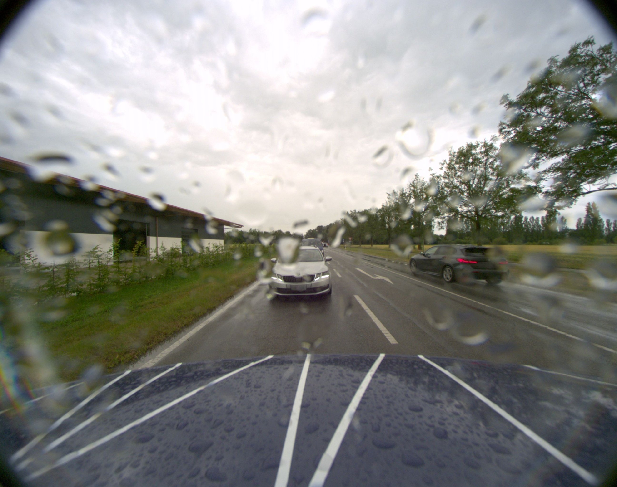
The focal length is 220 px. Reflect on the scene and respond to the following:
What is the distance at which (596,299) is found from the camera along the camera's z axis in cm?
607

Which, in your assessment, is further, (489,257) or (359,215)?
(359,215)

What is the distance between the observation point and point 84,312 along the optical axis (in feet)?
20.8

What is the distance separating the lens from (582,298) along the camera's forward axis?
20.2 feet

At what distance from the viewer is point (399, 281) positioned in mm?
8918

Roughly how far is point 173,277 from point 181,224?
109 ft

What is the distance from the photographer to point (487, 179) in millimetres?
20542

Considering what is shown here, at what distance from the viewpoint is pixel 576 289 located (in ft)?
26.3

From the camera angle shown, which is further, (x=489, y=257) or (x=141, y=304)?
(x=141, y=304)

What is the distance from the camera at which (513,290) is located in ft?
19.1

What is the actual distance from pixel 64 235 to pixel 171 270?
19401 millimetres

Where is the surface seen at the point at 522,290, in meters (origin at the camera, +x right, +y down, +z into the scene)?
(5.73, 1.20, 5.83)

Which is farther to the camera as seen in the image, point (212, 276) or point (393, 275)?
point (212, 276)

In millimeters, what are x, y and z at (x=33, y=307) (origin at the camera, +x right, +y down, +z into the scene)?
(-7416, 1654, 5825)

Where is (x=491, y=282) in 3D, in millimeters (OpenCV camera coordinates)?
(5062, 1025, 6043)

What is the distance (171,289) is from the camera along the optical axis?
32.0ft

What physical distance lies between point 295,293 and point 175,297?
515 centimetres

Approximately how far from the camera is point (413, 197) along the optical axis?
3563cm

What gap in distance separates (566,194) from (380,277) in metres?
14.4

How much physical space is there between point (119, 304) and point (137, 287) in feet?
7.85

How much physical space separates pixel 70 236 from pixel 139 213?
945cm

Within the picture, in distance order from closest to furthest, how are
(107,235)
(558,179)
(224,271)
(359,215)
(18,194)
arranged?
(558,179)
(224,271)
(18,194)
(107,235)
(359,215)

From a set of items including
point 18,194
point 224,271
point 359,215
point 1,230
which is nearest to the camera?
point 224,271
